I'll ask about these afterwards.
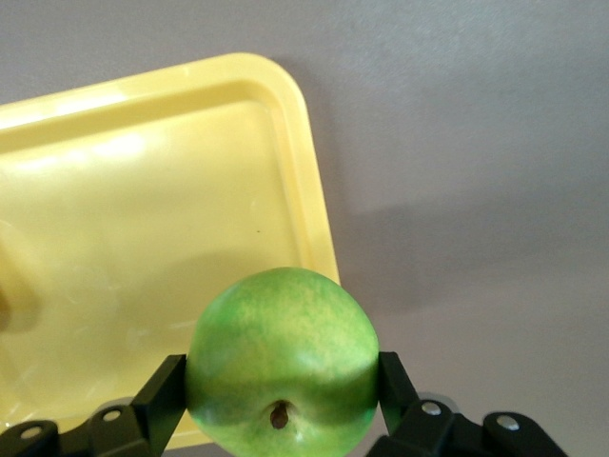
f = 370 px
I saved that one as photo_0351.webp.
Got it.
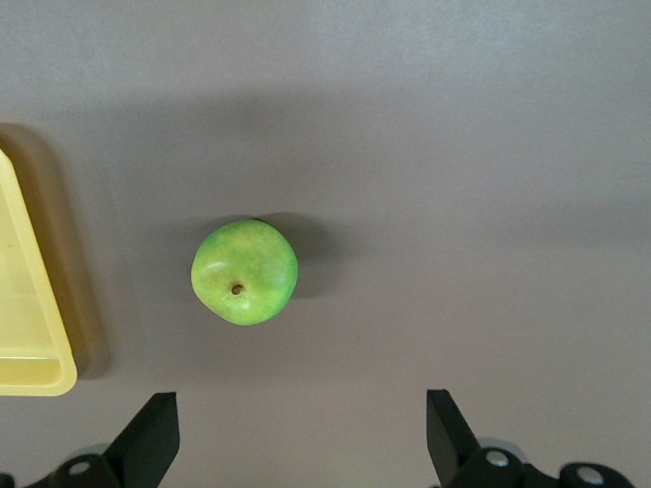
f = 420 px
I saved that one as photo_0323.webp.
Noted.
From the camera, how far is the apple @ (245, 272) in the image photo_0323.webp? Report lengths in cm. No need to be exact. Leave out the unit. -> 31
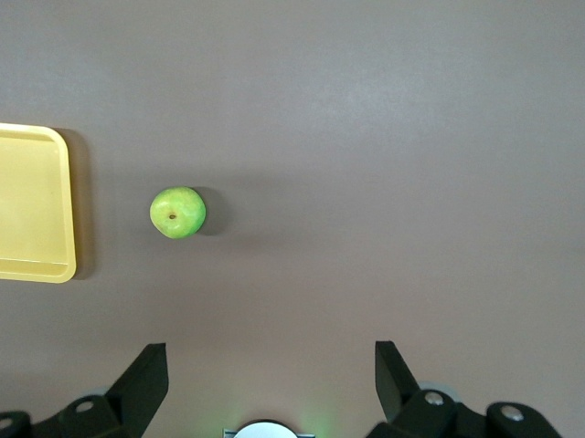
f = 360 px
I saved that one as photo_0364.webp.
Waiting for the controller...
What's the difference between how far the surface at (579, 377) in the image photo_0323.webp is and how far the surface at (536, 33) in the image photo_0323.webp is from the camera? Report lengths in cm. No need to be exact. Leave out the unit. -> 11
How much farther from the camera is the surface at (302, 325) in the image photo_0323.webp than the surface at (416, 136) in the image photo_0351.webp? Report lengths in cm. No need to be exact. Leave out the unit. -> 16
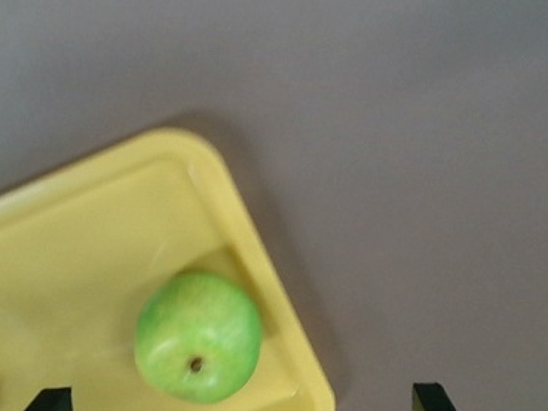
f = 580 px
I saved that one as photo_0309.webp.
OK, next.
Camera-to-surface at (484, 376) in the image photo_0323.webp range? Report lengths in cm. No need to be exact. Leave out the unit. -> 41
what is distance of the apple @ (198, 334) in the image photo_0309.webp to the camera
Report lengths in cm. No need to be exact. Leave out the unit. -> 34
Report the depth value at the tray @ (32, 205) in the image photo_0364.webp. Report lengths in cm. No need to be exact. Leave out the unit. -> 60
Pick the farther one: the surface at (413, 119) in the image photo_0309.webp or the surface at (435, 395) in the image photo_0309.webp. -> surface at (413, 119) in the image photo_0309.webp
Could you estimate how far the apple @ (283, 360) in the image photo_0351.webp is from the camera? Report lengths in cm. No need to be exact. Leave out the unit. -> 12
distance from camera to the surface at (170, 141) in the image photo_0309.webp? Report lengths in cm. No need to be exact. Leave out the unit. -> 34
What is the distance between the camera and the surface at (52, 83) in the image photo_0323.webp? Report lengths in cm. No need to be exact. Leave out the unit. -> 33
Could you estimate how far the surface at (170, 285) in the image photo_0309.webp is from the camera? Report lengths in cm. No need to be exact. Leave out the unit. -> 37
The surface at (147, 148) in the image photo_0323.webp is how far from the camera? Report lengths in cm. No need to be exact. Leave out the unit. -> 35
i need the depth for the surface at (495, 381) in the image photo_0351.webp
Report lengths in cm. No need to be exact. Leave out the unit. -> 30
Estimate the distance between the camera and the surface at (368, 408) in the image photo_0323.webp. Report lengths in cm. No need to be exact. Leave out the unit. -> 44
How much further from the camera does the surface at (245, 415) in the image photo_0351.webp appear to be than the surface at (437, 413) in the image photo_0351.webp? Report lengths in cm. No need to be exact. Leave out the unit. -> 2
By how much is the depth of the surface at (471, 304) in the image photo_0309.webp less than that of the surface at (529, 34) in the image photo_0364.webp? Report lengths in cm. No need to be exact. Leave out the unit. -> 8
